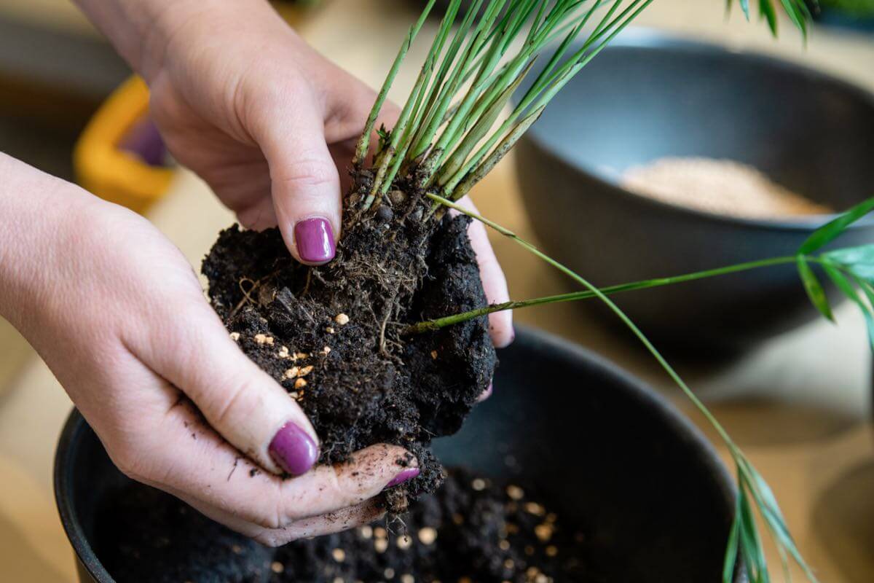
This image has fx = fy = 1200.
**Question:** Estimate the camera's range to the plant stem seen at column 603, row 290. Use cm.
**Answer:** 37.1 cm

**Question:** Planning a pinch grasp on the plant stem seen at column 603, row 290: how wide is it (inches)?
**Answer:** 0.1 in

